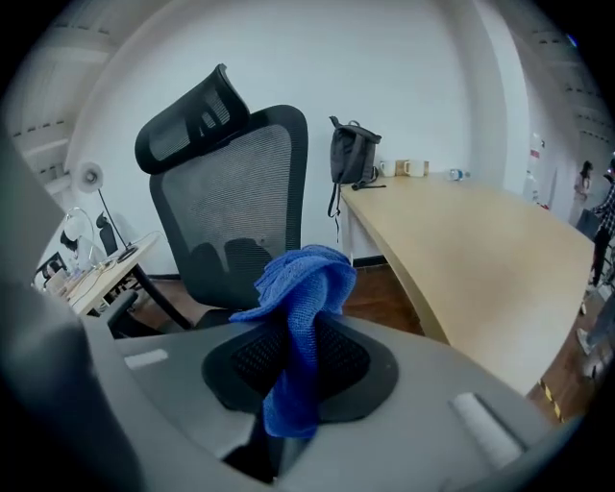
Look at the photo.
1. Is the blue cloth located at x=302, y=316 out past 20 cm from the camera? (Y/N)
N
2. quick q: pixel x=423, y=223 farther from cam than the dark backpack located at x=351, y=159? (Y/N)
N
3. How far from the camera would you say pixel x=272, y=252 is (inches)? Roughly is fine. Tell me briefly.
Pixel x=272, y=252 sits 13 in from the camera.
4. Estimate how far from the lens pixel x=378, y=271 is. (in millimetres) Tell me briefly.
Relative to the camera, pixel x=378, y=271 sits at a depth of 1067 mm.
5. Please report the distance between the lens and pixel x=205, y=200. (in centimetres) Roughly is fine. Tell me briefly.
Looking through the camera, pixel x=205, y=200 is about 30 cm away.
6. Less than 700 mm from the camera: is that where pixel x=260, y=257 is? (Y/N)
Y
